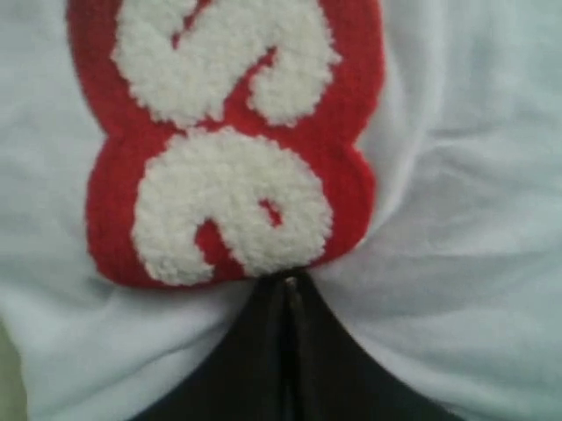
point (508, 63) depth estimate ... 11 centimeters
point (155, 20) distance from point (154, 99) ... 2 centimeters
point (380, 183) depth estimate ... 11 centimeters
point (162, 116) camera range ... 11 centimeters
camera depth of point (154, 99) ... 11 centimeters
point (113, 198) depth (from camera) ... 11 centimeters
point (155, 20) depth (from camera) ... 11 centimeters
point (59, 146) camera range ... 11 centimeters
